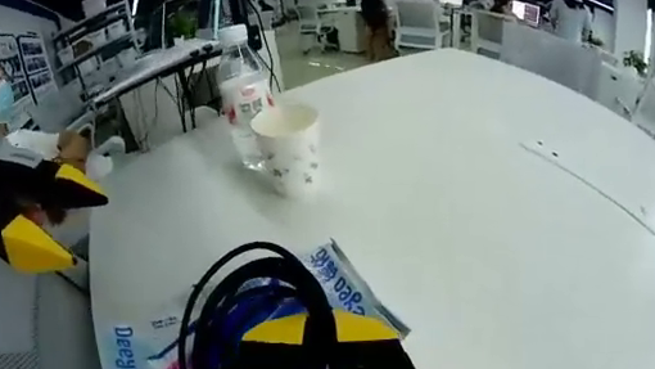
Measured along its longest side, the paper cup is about 99 millimetres.
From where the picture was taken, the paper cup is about 283 millimetres away.
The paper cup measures 54 millimetres across.
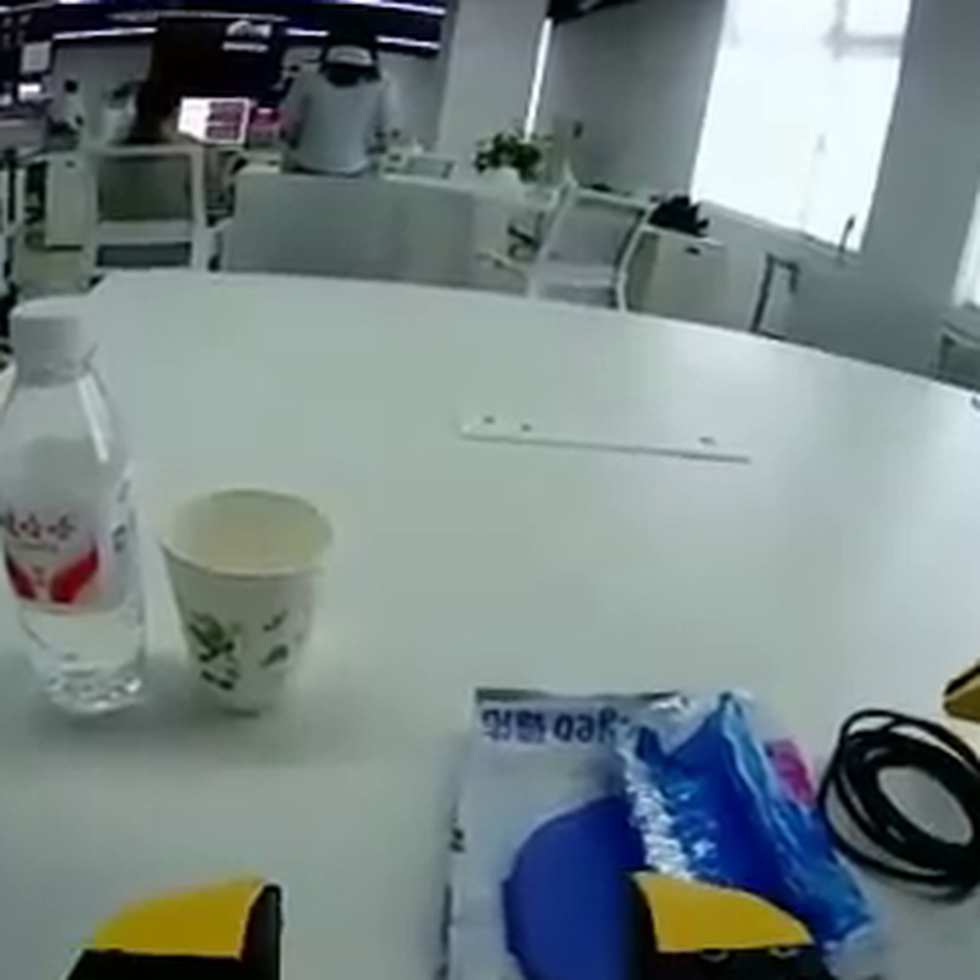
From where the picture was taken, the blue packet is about 273 millimetres away.
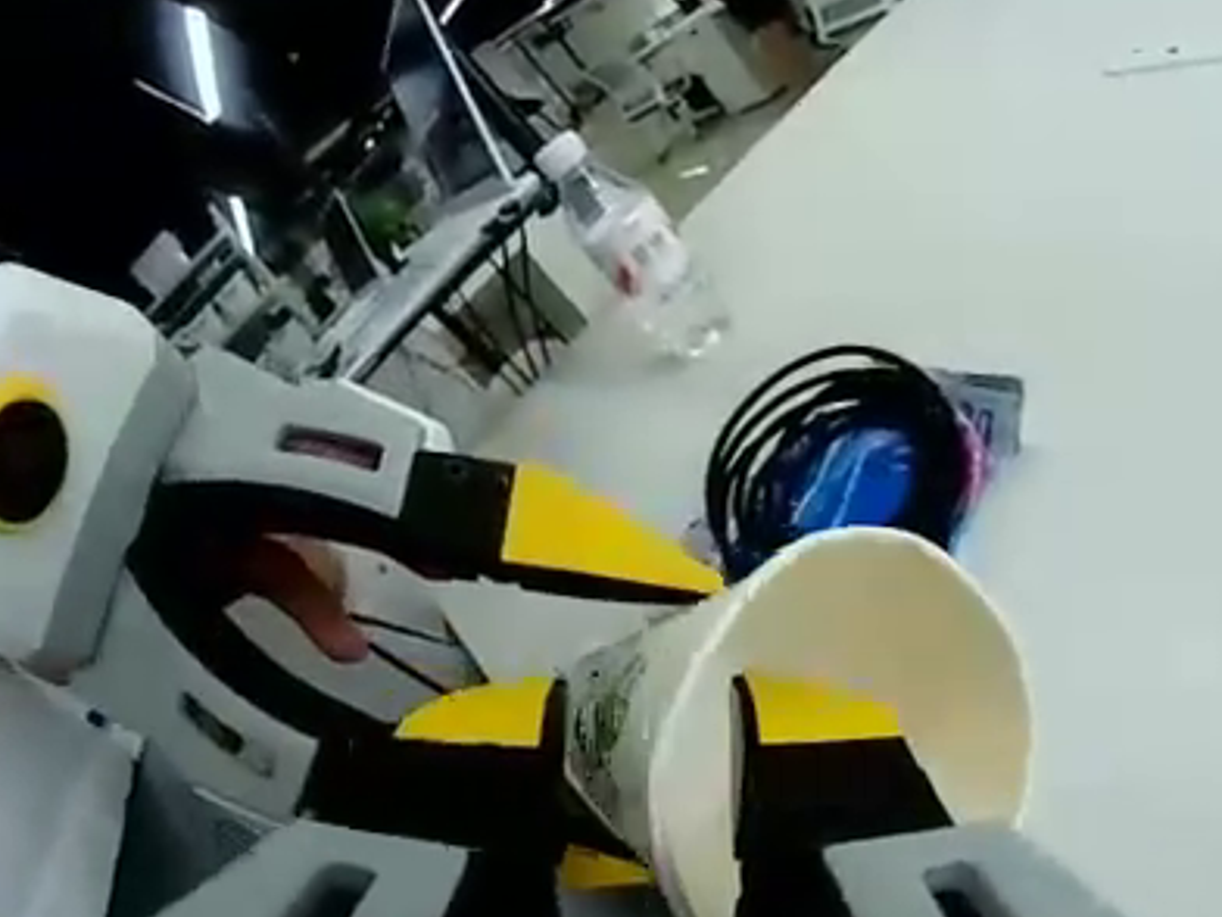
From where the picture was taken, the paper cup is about 104 millimetres away.
